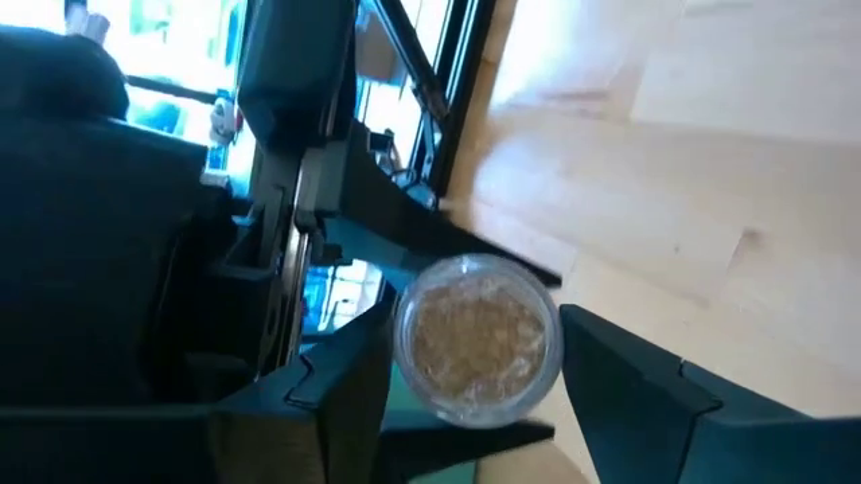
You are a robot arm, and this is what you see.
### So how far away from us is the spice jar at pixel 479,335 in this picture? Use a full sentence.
In this image, the depth of the spice jar at pixel 479,335 is roughly 10.1 cm.

